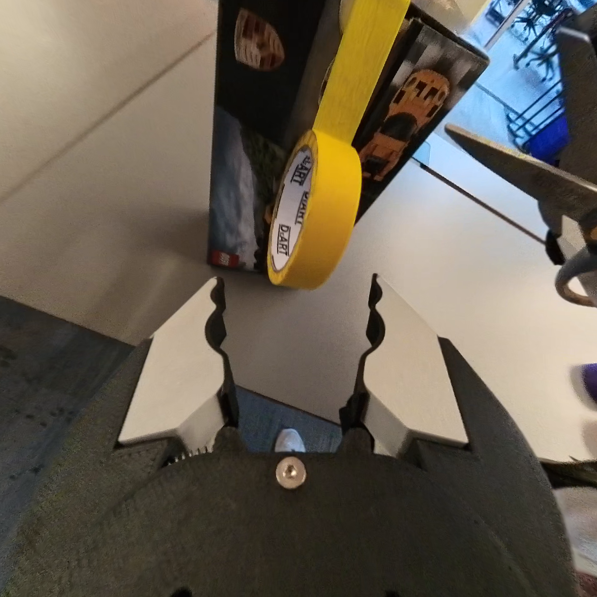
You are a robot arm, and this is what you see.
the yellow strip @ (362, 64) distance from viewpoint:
0.13 meters
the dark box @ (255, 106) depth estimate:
0.15 meters
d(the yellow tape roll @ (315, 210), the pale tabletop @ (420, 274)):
0.40 meters
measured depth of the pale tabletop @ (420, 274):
0.45 meters
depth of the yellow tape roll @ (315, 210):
0.11 meters
